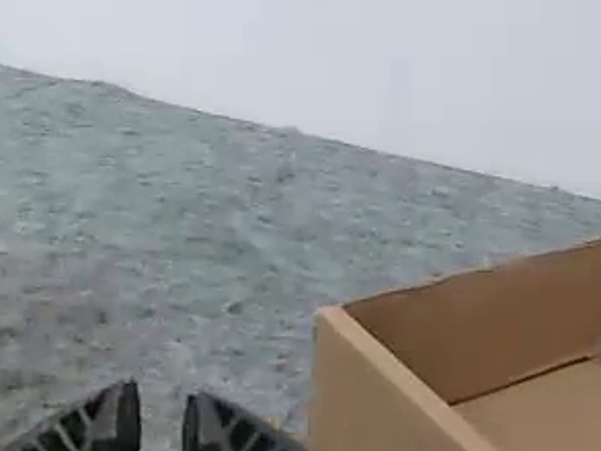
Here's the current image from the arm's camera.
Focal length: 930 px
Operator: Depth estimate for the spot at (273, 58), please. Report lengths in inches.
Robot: 16.8 in
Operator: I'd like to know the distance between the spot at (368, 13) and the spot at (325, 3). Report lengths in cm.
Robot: 2.0 cm
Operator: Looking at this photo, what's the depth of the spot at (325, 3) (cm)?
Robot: 40.9 cm
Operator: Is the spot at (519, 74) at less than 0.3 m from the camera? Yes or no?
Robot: no
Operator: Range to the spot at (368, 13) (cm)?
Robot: 40.4 cm
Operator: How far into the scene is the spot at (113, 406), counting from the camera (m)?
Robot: 0.117 m
